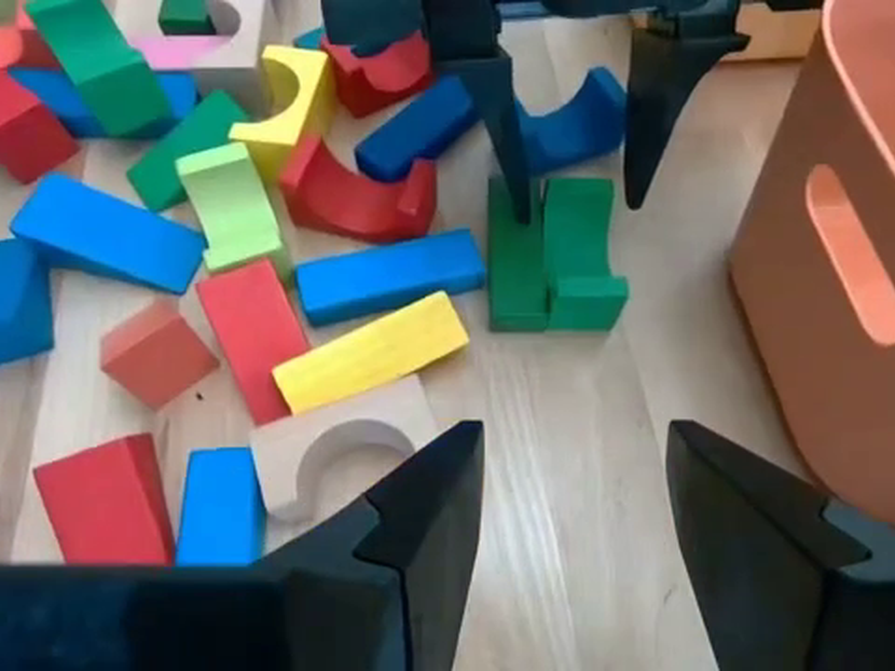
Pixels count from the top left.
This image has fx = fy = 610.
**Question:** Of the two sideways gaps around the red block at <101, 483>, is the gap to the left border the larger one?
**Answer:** no

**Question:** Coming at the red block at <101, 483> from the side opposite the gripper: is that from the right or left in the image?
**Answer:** left

